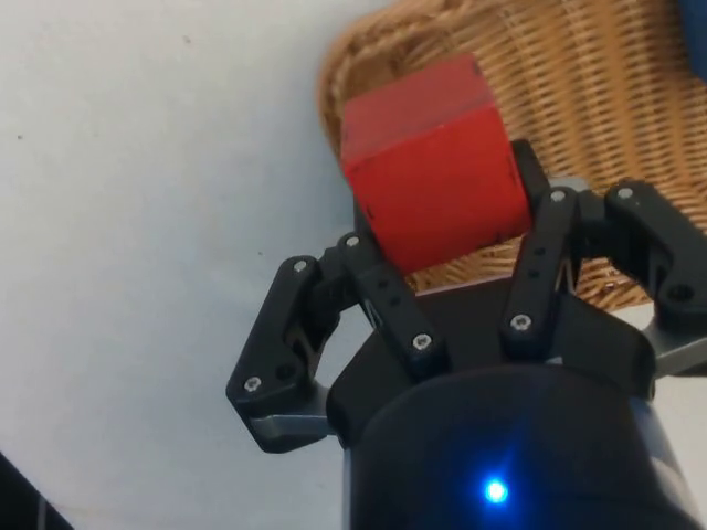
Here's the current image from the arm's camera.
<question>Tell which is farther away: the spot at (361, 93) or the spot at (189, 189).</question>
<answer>I'd go with the spot at (189, 189).</answer>
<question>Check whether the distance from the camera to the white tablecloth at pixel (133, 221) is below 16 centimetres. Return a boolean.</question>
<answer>false</answer>
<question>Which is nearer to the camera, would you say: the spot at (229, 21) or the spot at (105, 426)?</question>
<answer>The spot at (229, 21) sits closer.</answer>
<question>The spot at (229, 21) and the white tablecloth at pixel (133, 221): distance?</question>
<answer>13.7 centimetres</answer>
